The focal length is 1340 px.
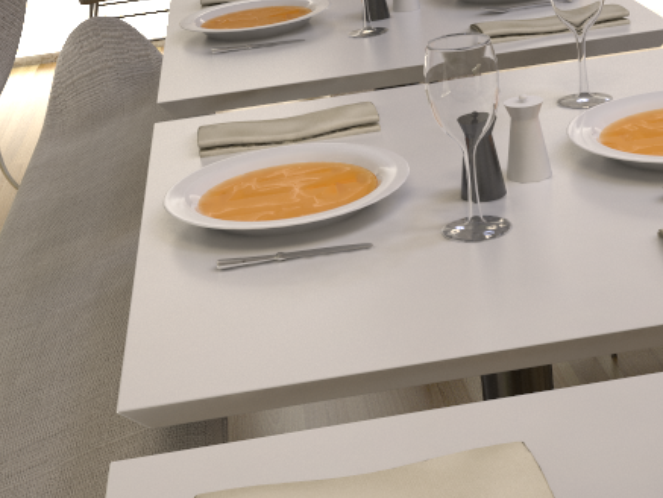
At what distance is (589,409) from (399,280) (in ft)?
1.19

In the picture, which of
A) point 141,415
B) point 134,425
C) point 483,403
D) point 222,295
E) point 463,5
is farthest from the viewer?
point 463,5

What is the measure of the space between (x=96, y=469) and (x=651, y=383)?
0.80 m

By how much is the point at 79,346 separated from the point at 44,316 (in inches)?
8.3

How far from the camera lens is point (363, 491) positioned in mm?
1080

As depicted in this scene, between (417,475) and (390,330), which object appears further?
(390,330)

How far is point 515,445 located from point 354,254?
20.0 inches

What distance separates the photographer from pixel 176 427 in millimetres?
1748

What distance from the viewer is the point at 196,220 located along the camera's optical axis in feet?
5.41

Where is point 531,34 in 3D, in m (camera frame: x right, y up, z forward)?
(0.37, 0.39, 2.45)

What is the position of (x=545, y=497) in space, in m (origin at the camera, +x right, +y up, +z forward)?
(0.16, -0.18, 1.00)

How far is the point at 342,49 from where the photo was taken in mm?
2538

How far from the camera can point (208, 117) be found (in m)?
2.21

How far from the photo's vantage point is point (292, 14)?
9.21 feet

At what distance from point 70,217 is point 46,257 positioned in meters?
0.19

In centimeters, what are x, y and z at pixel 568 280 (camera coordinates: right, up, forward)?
(25, -3, 142)

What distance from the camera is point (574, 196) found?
165 cm

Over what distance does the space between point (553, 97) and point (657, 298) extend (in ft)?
2.50

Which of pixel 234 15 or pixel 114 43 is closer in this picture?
pixel 234 15

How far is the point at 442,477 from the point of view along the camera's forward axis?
107 cm

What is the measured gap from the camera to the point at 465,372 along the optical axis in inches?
52.0

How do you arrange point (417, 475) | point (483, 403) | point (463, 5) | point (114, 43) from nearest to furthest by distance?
1. point (417, 475)
2. point (483, 403)
3. point (463, 5)
4. point (114, 43)
